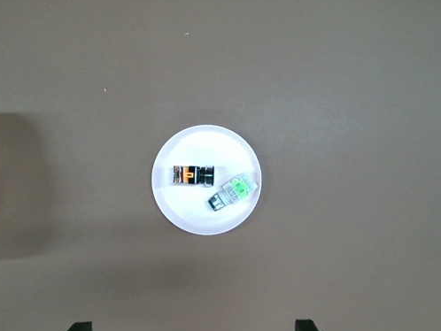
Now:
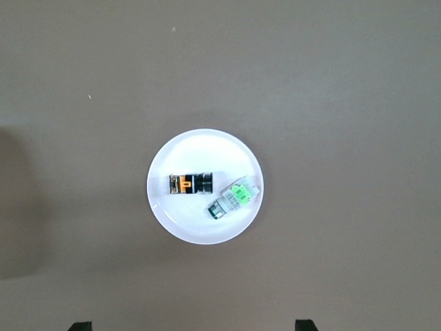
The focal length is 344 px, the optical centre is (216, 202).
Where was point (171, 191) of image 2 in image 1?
[174, 181]
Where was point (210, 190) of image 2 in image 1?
[211, 183]
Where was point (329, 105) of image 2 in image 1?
[327, 111]
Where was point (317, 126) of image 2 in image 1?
[315, 129]
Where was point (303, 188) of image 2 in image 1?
[299, 187]
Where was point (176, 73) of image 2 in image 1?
[187, 72]
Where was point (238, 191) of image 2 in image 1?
[237, 184]
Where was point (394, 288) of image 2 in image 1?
[382, 289]
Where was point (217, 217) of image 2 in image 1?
[216, 209]
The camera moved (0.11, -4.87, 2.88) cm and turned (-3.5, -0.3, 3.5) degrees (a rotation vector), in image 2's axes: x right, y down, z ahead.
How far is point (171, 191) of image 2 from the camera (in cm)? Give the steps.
In image 1: (174, 181)
Lens distortion: small
Without the rotation = (174, 181) rotated by (3.5, 0.3, -3.5) degrees = (174, 162)
Shift in y = 162 − 191 = -29 px
Pixels from centre = 162 − 202 = -40 px
Depth = (focal length × move down − pixels from centre × move ahead) ÷ shift = (344 × (-4.87) − (-40) × 2.88) ÷ (-29) = (-1675.28 − (-115.2)) ÷ (-29) = -1560.08 ÷ (-29) = 53.8 cm
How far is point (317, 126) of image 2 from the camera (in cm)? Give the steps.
In image 1: (315, 129)
Lens distortion: small
Without the rotation = (315, 129) rotated by (3.5, 0.3, -3.5) degrees = (313, 100)
Shift in y = 100 − 126 = -26 px
Pixels from centre = 100 − 202 = -102 px
Depth = (focal length × move down − pixels from centre × move ahead) ÷ shift = (344 × (-4.87) − (-102) × 2.88) ÷ (-26) = (-1675.28 − (-293.76)) ÷ (-26) = -1381.52 ÷ (-26) = 53.1 cm
